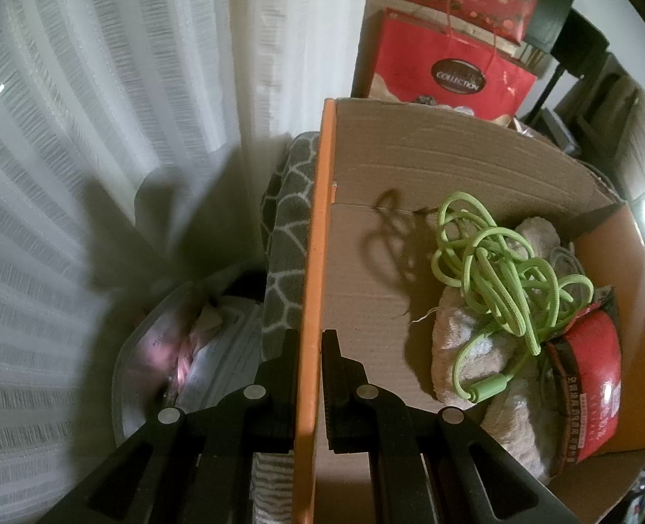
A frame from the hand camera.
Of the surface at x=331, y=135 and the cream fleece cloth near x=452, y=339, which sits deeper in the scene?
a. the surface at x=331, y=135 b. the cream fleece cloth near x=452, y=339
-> b
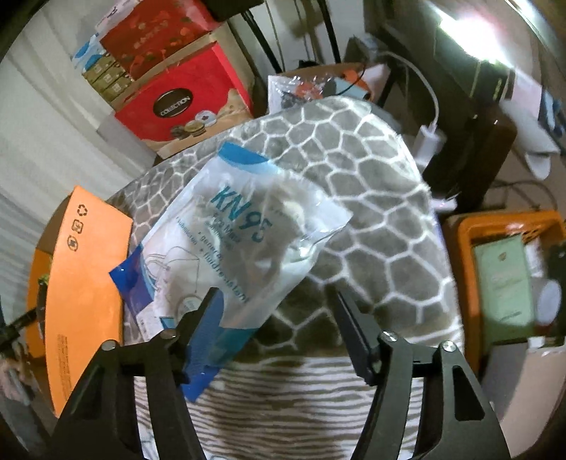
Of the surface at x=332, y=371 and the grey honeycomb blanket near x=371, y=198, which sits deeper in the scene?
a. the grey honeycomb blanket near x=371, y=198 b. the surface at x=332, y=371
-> a
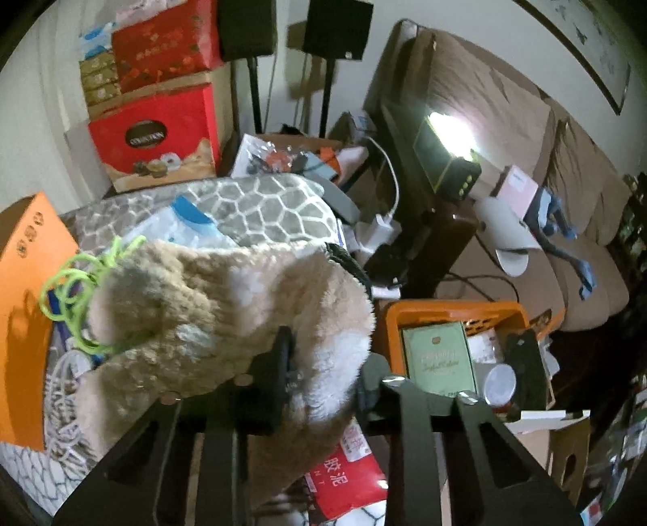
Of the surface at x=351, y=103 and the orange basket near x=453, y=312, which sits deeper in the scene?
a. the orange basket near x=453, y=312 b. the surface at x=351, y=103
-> b
